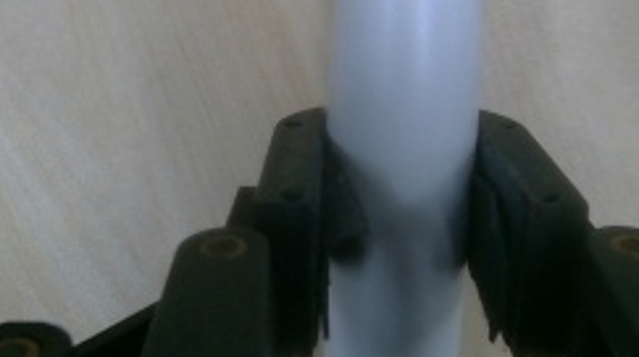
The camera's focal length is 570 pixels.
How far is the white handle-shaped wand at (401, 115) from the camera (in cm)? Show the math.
Physical size: about 2.2 cm
Edge pixels: (330, 112), (477, 119)
Size in the image = sqrt((477 - 330)^2 + (119 - 112)^2) = 147 px
Distance from the camera = focal length * physical size / size in the image = 570 * 2.2 / 147 = 8.5 cm
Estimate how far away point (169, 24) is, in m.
0.122
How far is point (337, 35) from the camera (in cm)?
8.6
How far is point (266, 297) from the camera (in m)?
0.061
